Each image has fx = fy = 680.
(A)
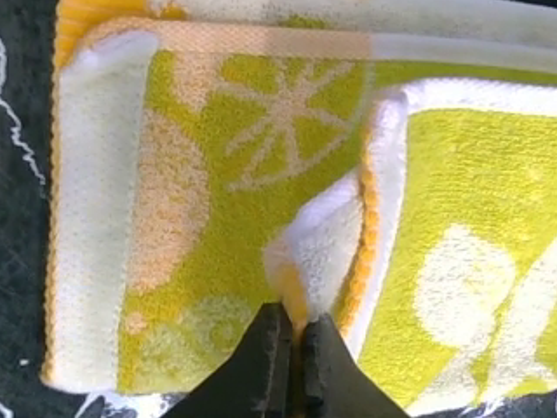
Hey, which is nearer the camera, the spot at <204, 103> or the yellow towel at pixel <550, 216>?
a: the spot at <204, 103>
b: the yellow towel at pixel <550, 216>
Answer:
a: the spot at <204, 103>
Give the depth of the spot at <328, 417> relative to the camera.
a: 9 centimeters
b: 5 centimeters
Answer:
a: 9 centimeters
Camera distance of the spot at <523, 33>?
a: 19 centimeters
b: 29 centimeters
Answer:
a: 19 centimeters
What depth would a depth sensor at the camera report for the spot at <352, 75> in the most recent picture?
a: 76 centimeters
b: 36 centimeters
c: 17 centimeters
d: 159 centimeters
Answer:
c: 17 centimeters
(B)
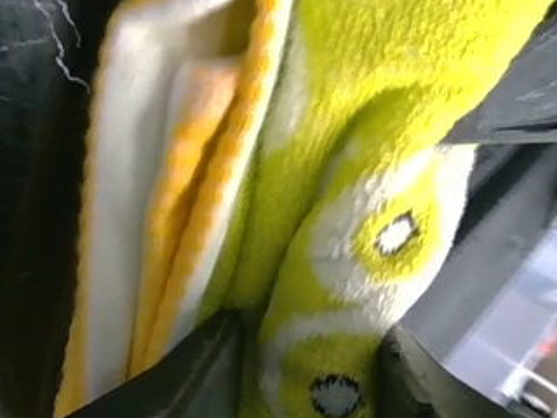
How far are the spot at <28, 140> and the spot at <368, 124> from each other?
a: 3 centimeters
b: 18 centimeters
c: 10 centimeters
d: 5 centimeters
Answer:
d: 5 centimeters
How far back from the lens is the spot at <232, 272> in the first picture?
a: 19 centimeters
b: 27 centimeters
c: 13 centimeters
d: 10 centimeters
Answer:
a: 19 centimeters
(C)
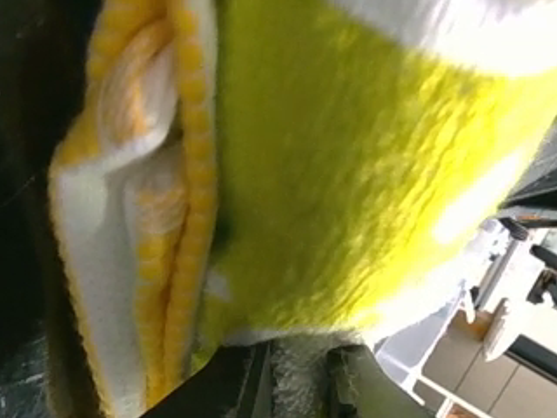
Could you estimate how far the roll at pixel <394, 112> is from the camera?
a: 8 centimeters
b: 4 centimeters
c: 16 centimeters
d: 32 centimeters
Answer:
a: 8 centimeters
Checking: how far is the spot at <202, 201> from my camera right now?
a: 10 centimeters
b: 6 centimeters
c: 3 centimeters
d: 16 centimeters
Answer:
a: 10 centimeters
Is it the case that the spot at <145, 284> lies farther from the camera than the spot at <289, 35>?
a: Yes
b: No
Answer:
a: Yes
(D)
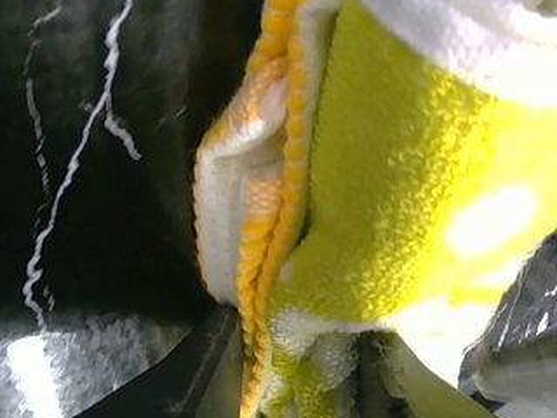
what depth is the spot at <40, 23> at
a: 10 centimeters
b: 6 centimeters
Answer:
a: 10 centimeters
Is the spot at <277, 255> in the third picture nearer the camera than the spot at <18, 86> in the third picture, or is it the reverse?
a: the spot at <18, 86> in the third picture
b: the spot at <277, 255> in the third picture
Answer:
a: the spot at <18, 86> in the third picture
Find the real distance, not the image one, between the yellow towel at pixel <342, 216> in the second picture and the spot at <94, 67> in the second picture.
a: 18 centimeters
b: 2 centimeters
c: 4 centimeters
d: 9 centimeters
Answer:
c: 4 centimeters
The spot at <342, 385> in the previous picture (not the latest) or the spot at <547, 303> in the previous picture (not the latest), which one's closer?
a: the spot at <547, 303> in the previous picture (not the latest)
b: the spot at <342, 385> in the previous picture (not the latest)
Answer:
b: the spot at <342, 385> in the previous picture (not the latest)
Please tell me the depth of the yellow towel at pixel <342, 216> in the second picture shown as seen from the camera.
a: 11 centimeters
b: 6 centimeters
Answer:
a: 11 centimeters
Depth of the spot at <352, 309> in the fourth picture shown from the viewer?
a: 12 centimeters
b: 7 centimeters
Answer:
a: 12 centimeters
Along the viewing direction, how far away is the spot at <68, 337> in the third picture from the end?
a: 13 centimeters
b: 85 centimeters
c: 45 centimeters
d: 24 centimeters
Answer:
a: 13 centimeters
